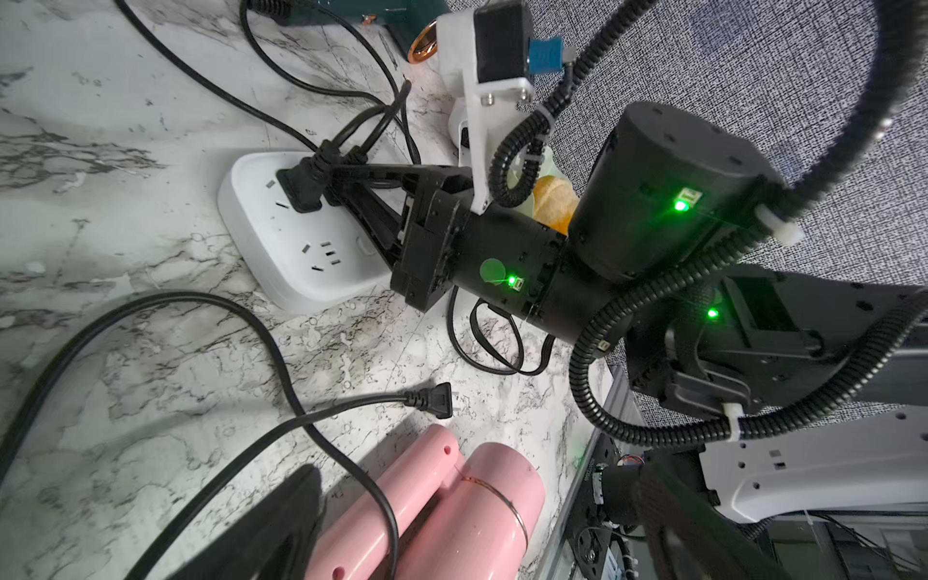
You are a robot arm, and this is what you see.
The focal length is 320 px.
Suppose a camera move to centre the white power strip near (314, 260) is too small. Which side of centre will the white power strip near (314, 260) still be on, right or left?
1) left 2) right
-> 1) left
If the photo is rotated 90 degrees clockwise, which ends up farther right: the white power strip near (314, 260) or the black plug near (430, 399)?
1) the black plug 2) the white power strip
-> 2) the white power strip
